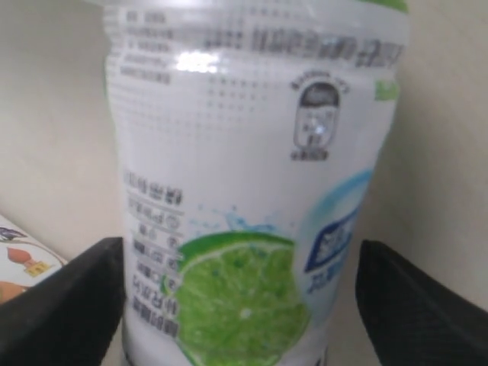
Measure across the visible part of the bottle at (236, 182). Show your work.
Physical span ≈ 5.3 cm
Edge pixels: (123, 182), (368, 182)
Apparent span = 368 - 123 = 245 px
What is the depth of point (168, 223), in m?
0.075
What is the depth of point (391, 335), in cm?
9.8
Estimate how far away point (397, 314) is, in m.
0.094
